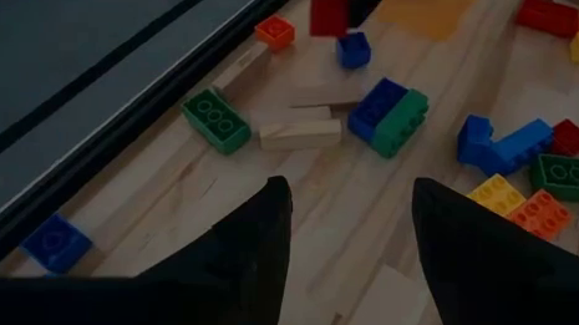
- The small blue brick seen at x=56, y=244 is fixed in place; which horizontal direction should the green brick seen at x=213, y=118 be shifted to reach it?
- Left.
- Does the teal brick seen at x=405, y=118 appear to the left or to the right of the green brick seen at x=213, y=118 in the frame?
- Right.
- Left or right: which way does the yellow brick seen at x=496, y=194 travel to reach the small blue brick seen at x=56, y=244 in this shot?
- Left.
